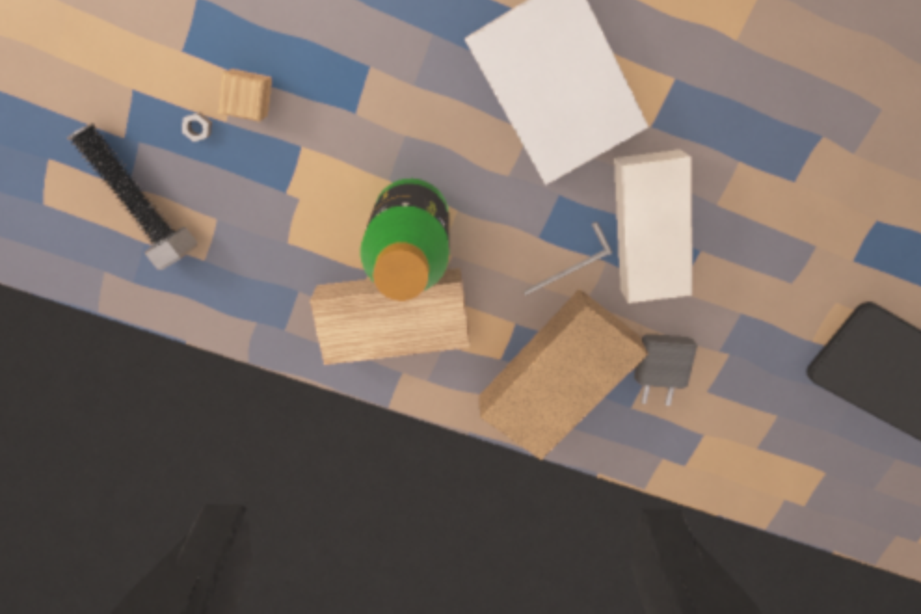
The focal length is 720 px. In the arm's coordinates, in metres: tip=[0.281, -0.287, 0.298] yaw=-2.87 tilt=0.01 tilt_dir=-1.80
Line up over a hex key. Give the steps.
Hex key: at (594, 257)
Spot straight below the gripper: (448, 126)
Error right in the image ≈ 0.107 m
Error up in the image ≈ -0.091 m
Image right, in the arm's axes = (cos(yaw), sin(yaw)) = (cos(-2.87), sin(-2.87)) = (-0.963, -0.268)
Image up, in the arm's axes = (-sin(yaw), cos(yaw)) = (0.268, -0.963)
Move = error right × image right + error up × image up = 0.107 × (-0.963, -0.268) + (-0.091) × (0.268, -0.963) = (-0.127, 0.059) m
Goal = tip + move = (0.281, -0.287) + (-0.127, 0.059) = (0.154, -0.228) m
Length of the move = √((-0.127)² + 0.059²) = 0.140 m
Lined up already (within 0.02 m)? 0.140 ≥ 0.02, so no
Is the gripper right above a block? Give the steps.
Block: at (386, 322)
Spot straight below the gripper: (448, 126)
Error right in the image ≈ -0.041 m
Error up in the image ≈ -0.133 m
Image right, in the arm's axes = (cos(yaw), sin(yaw)) = (cos(-2.87), sin(-2.87)) = (-0.963, -0.268)
Image up, in the arm's axes = (-sin(yaw), cos(yaw)) = (0.268, -0.963)
Move = error right × image right + error up × image up = -0.041 × (-0.963, -0.268) + (-0.133) × (0.268, -0.963) = (0.004, 0.139) m
Goal = tip + move = (0.281, -0.287) + (0.004, 0.139) = (0.285, -0.148) m
Length of the move = √(0.004² + 0.139²) = 0.139 m
Lined up (within 0.02 m)? 0.139 ≥ 0.02, so no
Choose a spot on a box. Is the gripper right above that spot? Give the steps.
Box: at (557, 79)
Spot straight below the gripper: (448, 126)
Error right in the image ≈ 0.068 m
Error up in the image ≈ 0.034 m
Image right, in the arm's axes = (cos(yaw), sin(yaw)) = (cos(-2.87), sin(-2.87)) = (-0.963, -0.268)
Image up, in the arm's axes = (-sin(yaw), cos(yaw)) = (0.268, -0.963)
Move = error right × image right + error up × image up = 0.068 × (-0.963, -0.268) + 0.034 × (0.268, -0.963) = (-0.056, -0.051) m
Goal = tip + move = (0.281, -0.287) + (-0.056, -0.051) = (0.225, -0.338) m
Length of the move = √((-0.056)² + (-0.051)²) = 0.076 m
Lined up (within 0.02 m)? 0.076 ≥ 0.02, so no
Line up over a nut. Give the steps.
Nut: at (188, 127)
Spot straight below the gripper: (448, 126)
Error right in the image ≈ -0.170 m
Error up in the image ≈ -0.003 m
Image right, in the arm's axes = (cos(yaw), sin(yaw)) = (cos(-2.87), sin(-2.87)) = (-0.963, -0.268)
Image up, in the arm's axes = (-sin(yaw), cos(yaw)) = (0.268, -0.963)
Move = error right × image right + error up × image up = -0.170 × (-0.963, -0.268) + (-0.003) × (0.268, -0.963) = (0.163, 0.048) m
Goal = tip + move = (0.281, -0.287) + (0.163, 0.048) = (0.444, -0.239) m
Length of the move = √(0.163² + 0.048²) = 0.170 m
Lined up already (within 0.02 m)? 0.170 ≥ 0.02, so no
